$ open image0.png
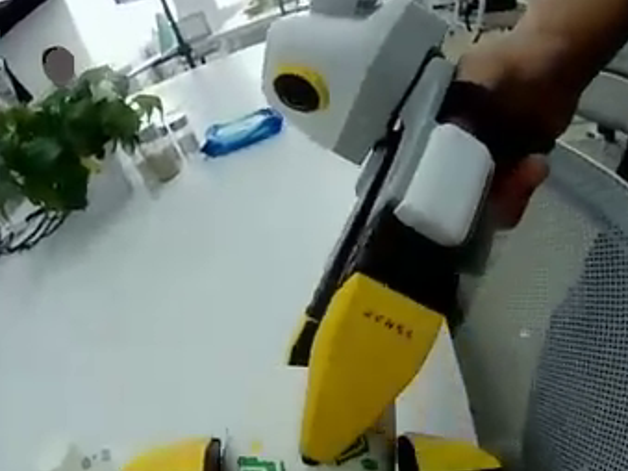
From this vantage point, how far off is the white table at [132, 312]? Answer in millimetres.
479 mm
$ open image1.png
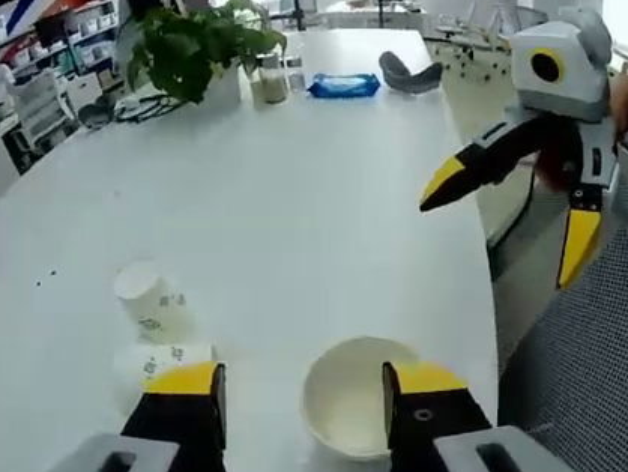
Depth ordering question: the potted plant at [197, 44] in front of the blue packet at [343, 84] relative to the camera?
yes
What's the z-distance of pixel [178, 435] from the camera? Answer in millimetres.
66 mm
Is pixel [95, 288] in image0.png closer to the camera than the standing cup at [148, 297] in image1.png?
no
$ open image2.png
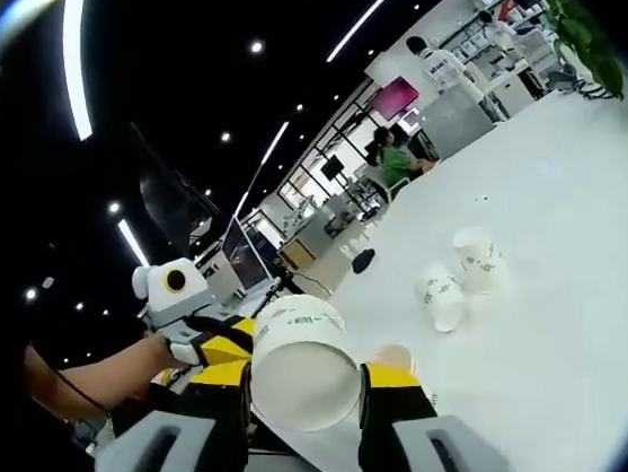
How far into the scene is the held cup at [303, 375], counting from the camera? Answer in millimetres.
88 mm
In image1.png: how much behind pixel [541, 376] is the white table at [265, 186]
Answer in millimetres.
257 mm
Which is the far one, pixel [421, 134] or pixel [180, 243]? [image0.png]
pixel [180, 243]
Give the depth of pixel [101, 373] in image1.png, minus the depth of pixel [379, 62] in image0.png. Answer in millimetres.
127 mm
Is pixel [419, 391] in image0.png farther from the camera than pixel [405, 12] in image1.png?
no
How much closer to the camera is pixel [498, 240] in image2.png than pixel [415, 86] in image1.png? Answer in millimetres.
369 mm
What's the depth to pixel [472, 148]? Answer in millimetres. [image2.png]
806 mm
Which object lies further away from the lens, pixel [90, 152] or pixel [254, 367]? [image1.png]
pixel [90, 152]
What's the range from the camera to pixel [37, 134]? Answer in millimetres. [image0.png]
588 mm
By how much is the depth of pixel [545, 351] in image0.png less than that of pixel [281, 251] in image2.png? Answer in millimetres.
4916 mm
